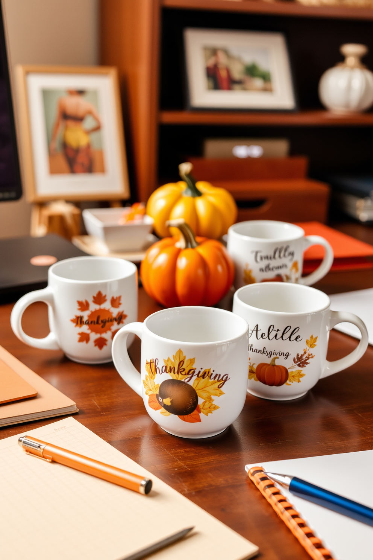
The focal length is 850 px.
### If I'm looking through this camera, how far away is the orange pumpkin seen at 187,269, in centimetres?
It's about 91.1 cm away.

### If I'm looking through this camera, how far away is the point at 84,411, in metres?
Looks like 0.747 m.

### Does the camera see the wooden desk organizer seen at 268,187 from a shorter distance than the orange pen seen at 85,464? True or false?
False

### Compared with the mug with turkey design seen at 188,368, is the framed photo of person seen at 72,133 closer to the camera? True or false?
False

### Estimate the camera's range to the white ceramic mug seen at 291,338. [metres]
It's 0.753 m away.

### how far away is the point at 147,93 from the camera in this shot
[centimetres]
Estimated at 128.0 cm.

